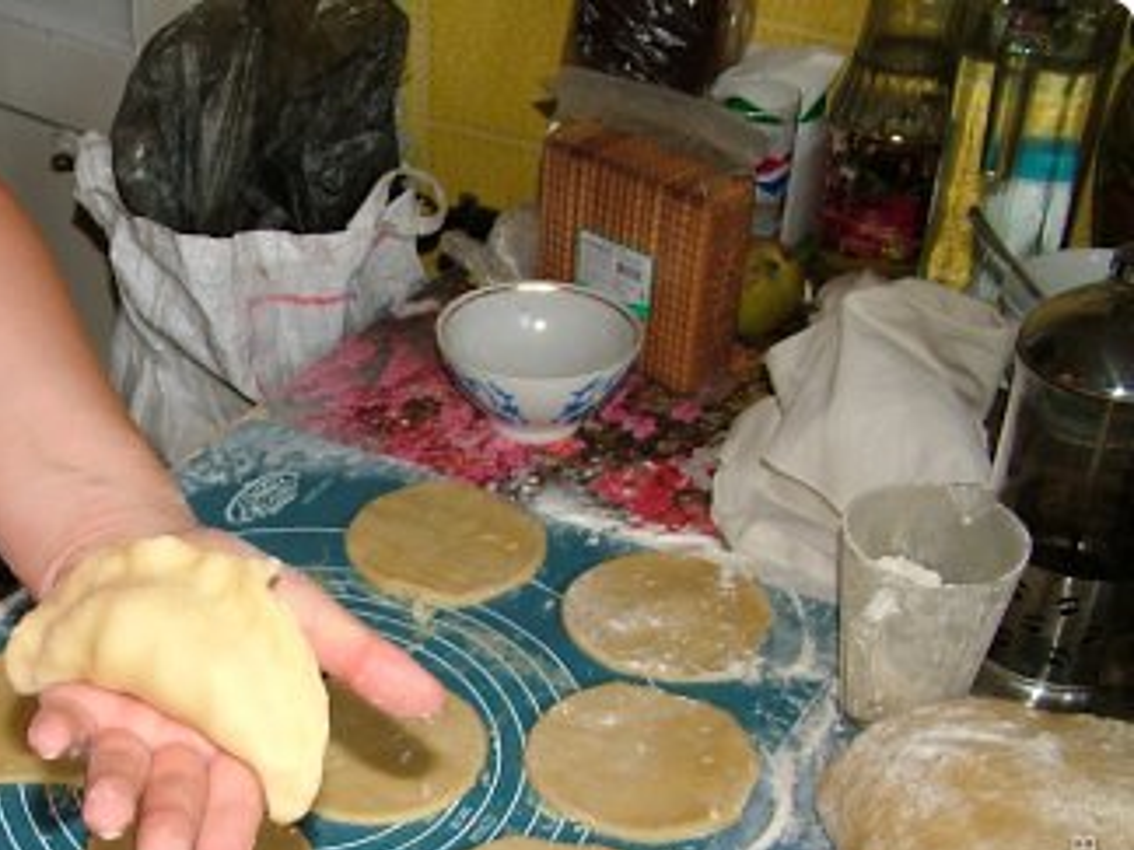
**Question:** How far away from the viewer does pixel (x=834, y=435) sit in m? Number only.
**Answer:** 1.29

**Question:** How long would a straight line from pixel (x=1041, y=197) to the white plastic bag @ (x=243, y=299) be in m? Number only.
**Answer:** 0.48

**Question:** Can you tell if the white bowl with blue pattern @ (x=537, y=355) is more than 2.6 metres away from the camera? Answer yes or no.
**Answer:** No

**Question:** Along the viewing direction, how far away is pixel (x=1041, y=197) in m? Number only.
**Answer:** 1.34

